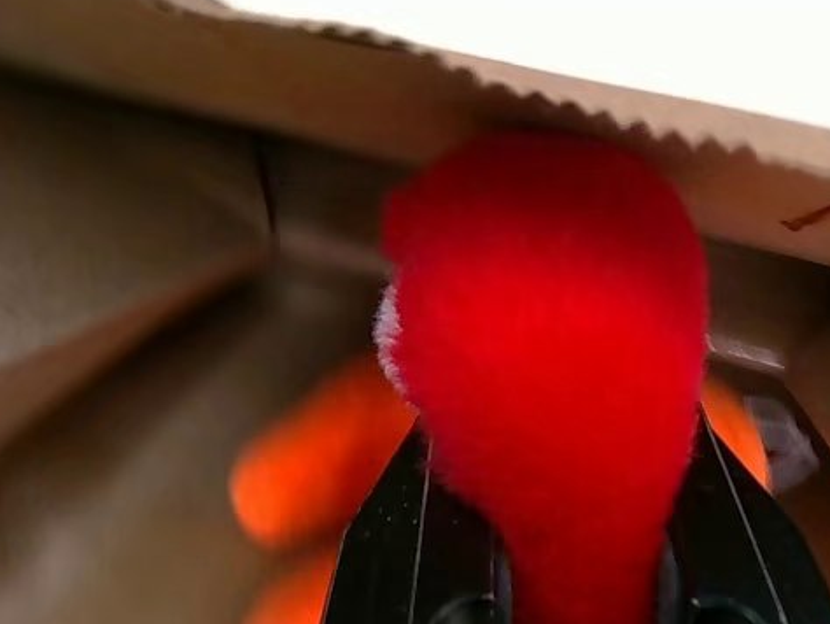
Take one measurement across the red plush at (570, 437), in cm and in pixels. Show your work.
True size ≈ 2.5 cm
Edge pixels: (420, 425), (692, 448)
Size in pixels = sqrt((692 - 420)^2 + (448 - 425)^2) = 273 px
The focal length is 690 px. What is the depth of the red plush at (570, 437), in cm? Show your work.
Depth = focal length * true size / size in pixels = 690 * 2.5 / 273 = 6.3 cm
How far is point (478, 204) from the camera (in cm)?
6.6
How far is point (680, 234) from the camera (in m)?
0.068
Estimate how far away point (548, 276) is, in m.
0.062
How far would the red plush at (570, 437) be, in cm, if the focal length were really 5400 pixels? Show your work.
Depth = focal length * true size / size in pixels = 5400 * 2.5 / 273 = 49.5 cm
